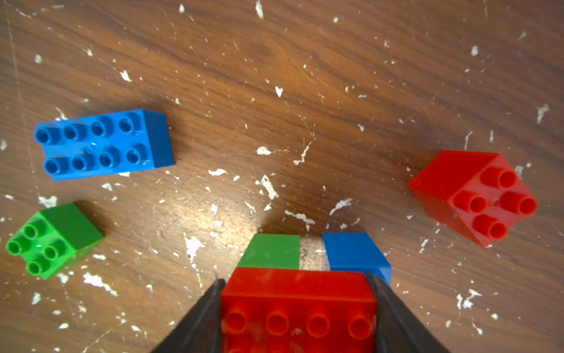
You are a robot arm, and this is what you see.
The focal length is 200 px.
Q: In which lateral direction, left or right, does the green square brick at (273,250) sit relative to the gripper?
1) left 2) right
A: 1) left
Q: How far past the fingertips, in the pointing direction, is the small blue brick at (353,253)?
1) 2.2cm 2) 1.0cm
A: 1) 2.2cm
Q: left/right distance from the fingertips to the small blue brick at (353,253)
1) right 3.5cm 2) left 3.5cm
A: 1) right 3.5cm
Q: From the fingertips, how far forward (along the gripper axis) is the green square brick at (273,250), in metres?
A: 0.021m
